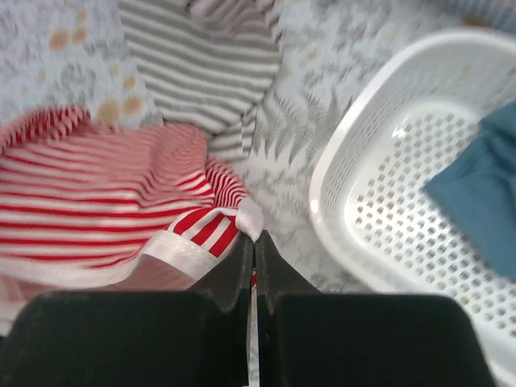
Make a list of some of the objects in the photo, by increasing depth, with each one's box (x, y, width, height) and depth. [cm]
blue cloth: [425, 102, 91, 175]; 30.5 cm
white plastic laundry basket: [310, 28, 206, 359]; 34.3 cm

